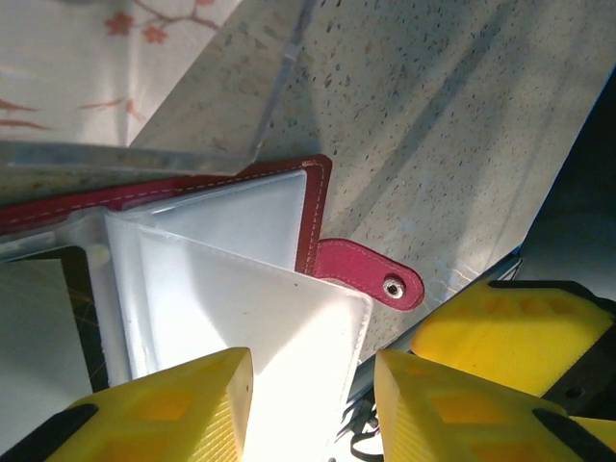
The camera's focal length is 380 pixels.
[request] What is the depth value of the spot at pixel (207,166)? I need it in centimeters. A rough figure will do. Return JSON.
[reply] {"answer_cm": 10}
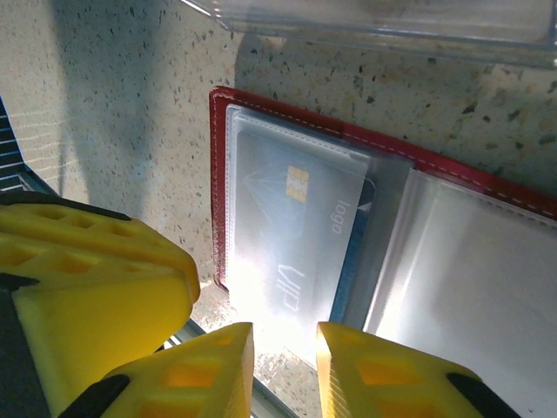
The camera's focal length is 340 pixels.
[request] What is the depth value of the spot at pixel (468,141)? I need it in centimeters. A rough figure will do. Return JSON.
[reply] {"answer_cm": 8}
